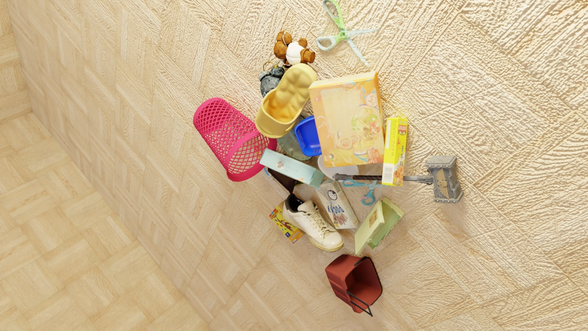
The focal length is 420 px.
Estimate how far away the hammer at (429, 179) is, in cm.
98.7
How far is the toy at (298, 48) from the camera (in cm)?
100.9
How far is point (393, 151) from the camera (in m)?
0.90
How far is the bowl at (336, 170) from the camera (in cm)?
108.8
